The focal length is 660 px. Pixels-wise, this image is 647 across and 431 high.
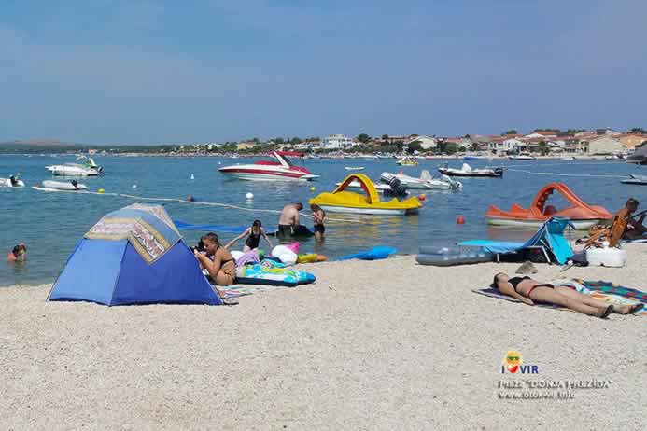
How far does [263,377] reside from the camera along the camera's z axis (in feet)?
20.9

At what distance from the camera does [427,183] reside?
42.5 meters

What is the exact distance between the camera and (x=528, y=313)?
864cm

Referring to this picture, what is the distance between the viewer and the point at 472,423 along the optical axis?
17.6 feet

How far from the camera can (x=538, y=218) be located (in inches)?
824

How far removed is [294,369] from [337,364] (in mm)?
462

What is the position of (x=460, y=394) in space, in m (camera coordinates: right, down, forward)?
(1.24, 1.62, 5.94)

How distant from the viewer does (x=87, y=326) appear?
797 cm

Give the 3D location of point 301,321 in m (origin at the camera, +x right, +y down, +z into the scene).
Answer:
(-0.28, 1.34, 8.33)

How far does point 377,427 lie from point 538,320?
3.79 m

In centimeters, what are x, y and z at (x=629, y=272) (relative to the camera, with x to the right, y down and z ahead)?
(542, 102, 1164)

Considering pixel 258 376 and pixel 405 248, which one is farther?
pixel 405 248

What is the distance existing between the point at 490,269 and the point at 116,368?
779 centimetres

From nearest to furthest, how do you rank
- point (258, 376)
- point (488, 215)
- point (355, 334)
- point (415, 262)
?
point (258, 376), point (355, 334), point (415, 262), point (488, 215)

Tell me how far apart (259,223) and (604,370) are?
8.50 metres

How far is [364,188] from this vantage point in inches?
1014

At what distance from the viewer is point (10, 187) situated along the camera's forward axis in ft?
141

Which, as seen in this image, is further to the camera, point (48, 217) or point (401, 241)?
point (48, 217)

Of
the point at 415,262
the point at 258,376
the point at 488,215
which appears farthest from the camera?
the point at 488,215

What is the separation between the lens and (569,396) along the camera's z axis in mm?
5945

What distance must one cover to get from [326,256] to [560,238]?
544 cm

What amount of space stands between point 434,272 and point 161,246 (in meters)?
5.19

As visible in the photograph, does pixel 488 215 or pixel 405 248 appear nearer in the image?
pixel 405 248
